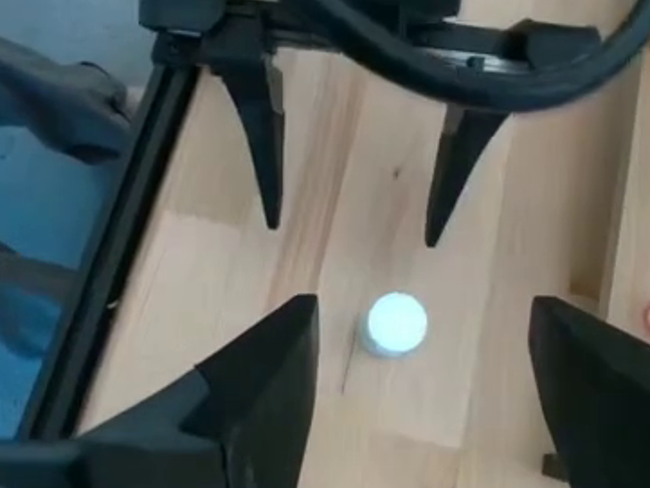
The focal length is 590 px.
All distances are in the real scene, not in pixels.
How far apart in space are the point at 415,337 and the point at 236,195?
0.446 ft

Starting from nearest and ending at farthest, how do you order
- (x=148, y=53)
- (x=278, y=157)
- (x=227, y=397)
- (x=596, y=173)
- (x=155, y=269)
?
(x=227, y=397) → (x=278, y=157) → (x=155, y=269) → (x=596, y=173) → (x=148, y=53)

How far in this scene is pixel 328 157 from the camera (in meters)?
0.342

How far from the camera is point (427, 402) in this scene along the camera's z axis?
1.017 ft

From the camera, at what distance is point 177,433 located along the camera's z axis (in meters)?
0.062

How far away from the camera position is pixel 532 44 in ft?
0.721

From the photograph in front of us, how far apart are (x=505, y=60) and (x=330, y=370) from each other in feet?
0.579

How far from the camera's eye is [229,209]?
0.332 m

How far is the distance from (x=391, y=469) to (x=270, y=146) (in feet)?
0.573

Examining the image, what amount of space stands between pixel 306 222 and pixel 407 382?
10.4 centimetres

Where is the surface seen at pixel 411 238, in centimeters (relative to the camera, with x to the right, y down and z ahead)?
(5.0, -0.3, 33.3)

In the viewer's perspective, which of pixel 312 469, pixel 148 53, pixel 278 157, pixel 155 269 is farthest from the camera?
pixel 148 53

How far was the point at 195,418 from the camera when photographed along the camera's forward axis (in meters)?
0.065

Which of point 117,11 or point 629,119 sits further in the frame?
point 117,11

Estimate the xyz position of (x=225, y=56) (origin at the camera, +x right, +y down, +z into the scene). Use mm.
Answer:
(-37, -72, 226)

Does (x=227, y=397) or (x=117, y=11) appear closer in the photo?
(x=227, y=397)

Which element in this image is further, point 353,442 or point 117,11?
point 117,11

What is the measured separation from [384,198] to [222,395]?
27.5cm

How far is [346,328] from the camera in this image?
0.318 metres

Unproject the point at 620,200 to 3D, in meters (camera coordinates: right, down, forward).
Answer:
(0.157, -0.023, 0.301)

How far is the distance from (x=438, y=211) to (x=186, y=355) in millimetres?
152

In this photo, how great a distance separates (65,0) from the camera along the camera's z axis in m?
1.329

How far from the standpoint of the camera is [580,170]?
1.146ft
